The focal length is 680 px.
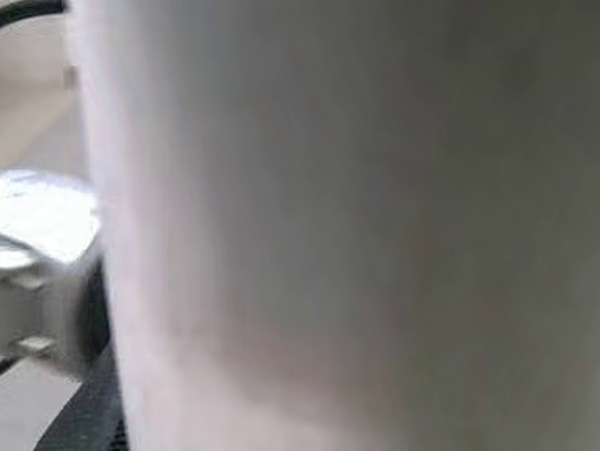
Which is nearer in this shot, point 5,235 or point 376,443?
point 376,443

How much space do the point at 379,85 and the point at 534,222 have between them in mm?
15

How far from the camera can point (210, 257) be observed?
0.182 ft

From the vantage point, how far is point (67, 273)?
0.664 feet

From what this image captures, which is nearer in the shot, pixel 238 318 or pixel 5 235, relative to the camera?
pixel 238 318

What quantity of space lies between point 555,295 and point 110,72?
0.129 ft

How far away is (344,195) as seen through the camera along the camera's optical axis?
5.0 cm

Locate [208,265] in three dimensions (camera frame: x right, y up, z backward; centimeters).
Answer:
(-0.8, -0.3, -5.6)

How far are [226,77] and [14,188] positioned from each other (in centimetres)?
20.1

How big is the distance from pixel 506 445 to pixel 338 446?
1.4cm

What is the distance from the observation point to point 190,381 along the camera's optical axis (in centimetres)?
6.1

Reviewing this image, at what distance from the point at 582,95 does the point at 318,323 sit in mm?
26

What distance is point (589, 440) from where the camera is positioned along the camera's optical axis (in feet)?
0.187

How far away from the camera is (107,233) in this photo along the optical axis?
0.064 metres

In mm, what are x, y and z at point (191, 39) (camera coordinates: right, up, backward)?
(-8, 14, -49)

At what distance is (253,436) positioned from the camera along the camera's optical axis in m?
0.060

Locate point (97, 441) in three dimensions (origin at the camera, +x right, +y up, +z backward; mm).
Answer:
(-21, -22, -69)

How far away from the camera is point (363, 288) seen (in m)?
0.052

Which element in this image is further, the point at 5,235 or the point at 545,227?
the point at 5,235

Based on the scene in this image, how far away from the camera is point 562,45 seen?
44 mm
